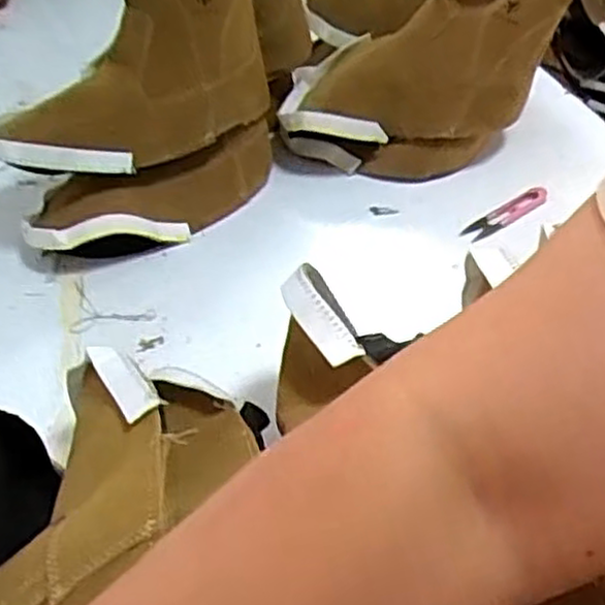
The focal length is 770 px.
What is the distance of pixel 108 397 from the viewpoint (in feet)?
1.390

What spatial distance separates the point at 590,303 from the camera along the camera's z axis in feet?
0.657

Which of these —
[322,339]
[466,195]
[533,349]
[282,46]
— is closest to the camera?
[533,349]

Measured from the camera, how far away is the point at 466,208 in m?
0.738

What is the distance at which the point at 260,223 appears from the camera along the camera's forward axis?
740 mm

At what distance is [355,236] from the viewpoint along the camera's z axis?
2.419ft

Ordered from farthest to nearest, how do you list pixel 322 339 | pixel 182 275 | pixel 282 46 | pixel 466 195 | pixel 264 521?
pixel 282 46
pixel 466 195
pixel 182 275
pixel 322 339
pixel 264 521

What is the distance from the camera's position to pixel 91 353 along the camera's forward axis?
459mm

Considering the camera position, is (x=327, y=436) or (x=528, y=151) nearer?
(x=327, y=436)

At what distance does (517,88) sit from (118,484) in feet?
1.899

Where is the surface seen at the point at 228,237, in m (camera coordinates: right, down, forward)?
(-0.069, -0.060, 0.726)

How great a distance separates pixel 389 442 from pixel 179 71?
0.552 metres

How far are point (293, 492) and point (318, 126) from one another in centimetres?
58.0

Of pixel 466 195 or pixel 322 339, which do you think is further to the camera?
pixel 466 195

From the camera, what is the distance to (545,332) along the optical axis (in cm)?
20.7

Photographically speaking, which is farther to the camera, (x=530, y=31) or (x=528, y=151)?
(x=528, y=151)

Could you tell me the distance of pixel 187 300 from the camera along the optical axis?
65.0 centimetres

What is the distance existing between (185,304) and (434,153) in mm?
296

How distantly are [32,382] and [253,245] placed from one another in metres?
0.240

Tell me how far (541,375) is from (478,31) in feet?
1.973

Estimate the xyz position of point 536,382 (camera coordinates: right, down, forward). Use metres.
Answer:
(0.062, 0.021, 0.206)

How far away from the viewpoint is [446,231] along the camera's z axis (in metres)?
0.710

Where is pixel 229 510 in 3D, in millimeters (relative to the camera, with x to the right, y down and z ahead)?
(-22, 64, 240)
